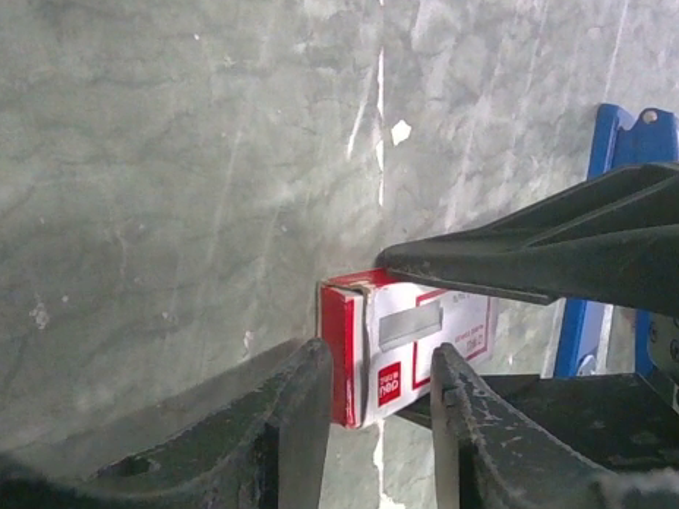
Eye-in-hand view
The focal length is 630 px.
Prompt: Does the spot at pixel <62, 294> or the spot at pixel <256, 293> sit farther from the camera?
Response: spot at pixel <256, 293>

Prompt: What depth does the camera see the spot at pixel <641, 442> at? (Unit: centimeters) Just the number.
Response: 14.9

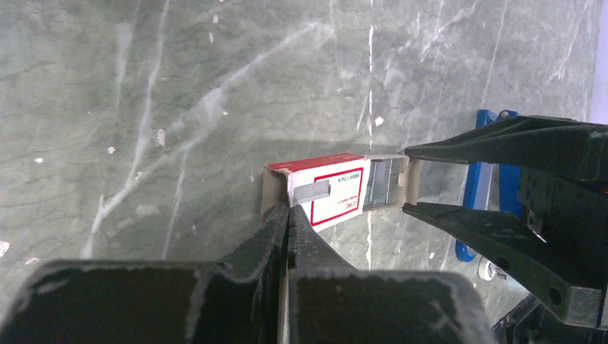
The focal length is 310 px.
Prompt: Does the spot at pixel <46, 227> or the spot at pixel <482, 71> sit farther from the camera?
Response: spot at pixel <482, 71>

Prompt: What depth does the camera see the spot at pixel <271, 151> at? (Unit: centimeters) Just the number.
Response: 17.0

